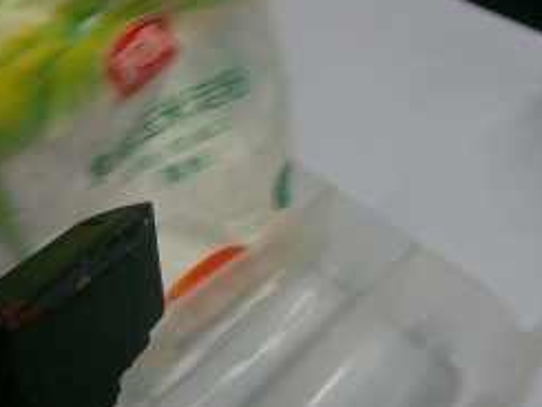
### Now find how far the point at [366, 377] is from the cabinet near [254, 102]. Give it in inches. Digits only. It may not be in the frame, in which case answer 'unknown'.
unknown

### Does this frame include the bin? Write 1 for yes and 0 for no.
1

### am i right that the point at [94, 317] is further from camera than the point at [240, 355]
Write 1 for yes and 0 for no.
0

